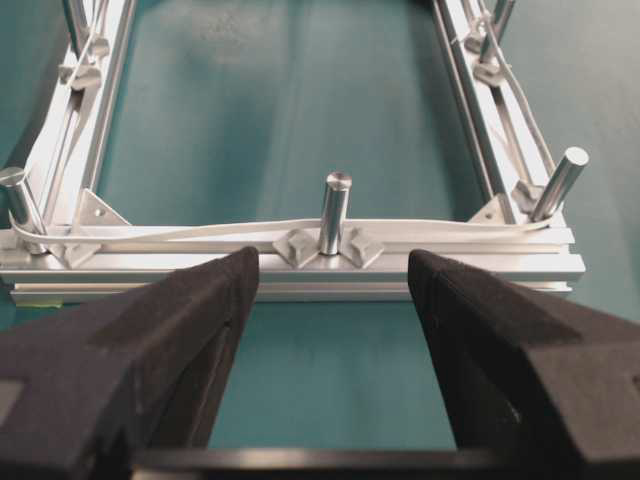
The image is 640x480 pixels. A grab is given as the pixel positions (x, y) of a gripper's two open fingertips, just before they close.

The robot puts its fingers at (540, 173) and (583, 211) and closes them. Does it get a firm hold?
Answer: Yes

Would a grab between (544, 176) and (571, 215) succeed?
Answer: Yes

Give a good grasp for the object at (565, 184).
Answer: [[446, 212], [462, 250]]

